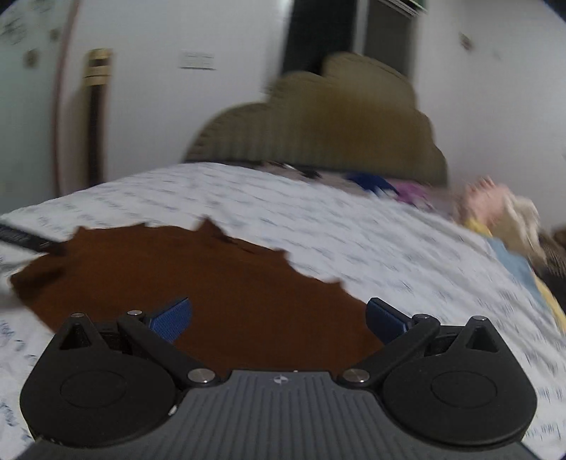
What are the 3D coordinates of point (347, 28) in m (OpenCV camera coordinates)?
(0.433, -1.330, 1.248)

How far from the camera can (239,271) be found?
331 millimetres

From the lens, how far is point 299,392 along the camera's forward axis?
51mm

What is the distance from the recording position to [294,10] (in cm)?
111.3

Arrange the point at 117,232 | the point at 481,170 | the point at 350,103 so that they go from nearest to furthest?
the point at 117,232, the point at 350,103, the point at 481,170

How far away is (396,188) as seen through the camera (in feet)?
3.996

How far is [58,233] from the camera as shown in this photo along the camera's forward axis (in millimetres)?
335

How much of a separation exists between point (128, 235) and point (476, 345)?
1.367 feet

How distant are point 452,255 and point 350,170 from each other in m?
1.195

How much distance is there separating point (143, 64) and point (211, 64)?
347 mm

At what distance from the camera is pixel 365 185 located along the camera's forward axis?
119.0 cm

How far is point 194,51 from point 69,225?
1.117 meters

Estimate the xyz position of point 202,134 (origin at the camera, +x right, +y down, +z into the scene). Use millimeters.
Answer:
(-378, -503, 1187)

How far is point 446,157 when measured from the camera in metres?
1.915

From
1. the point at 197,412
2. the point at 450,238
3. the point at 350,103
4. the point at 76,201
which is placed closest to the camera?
the point at 197,412

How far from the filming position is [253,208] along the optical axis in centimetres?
57.2

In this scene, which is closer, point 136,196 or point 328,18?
point 136,196

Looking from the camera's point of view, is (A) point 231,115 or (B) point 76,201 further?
(A) point 231,115

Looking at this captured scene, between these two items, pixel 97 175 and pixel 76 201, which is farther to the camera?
pixel 97 175

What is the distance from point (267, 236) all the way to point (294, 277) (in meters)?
0.146

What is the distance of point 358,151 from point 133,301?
62.08 inches

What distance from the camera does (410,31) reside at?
134.2 cm

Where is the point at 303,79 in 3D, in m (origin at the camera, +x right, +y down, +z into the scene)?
(0.131, -0.844, 1.236)
